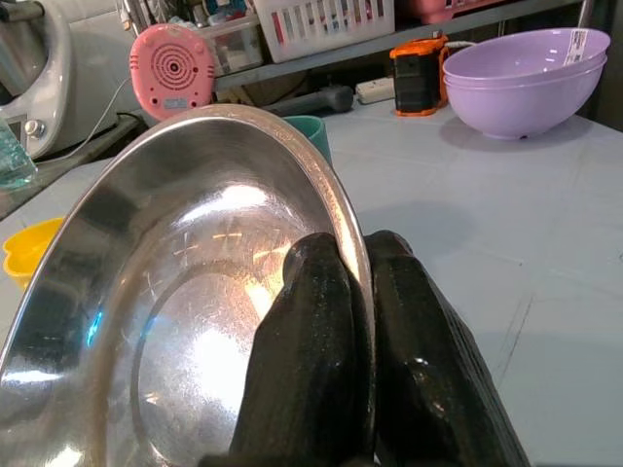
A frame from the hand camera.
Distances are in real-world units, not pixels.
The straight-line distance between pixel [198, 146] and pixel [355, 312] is 0.097 m.
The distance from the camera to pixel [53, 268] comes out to 0.162 m.
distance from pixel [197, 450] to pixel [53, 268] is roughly 0.097 m
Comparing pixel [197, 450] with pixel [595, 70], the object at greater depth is pixel [595, 70].
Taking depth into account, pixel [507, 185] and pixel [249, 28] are 0.532 m apart.
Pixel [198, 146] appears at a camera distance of 0.142 m.
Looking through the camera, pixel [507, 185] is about 0.330 m away.
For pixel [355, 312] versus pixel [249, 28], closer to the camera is pixel [355, 312].
